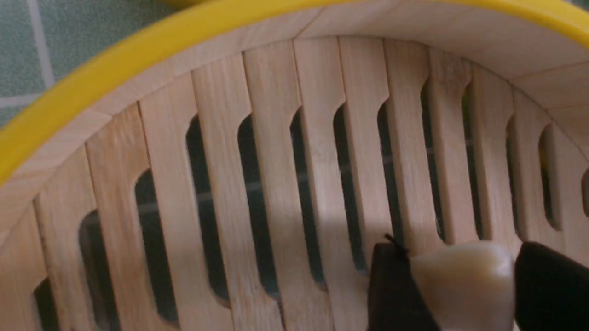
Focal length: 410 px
Prompt: How far away from the viewer does the dumpling located at (462, 285) sit?
Response: Roughly 0.105 metres from the viewpoint.

Prompt: Is the gap between the camera and the surface at (417, 107) smaller than 0.2 metres? True or false?
Response: true

Prompt: Depth-wise, which is further back, the surface at (427, 278) or the surface at (528, 220)?
Response: The surface at (528, 220) lies farther out.

Prompt: Tell me the distance between the camera and the surface at (140, 301).
Response: I'd estimate 0.106 metres.

